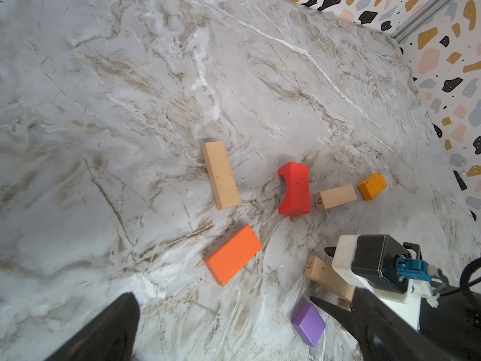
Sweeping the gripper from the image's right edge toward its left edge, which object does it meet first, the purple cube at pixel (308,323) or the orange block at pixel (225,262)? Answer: the purple cube
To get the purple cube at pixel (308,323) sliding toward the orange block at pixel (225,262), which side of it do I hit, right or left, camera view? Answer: right
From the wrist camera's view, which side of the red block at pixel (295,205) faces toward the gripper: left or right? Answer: left
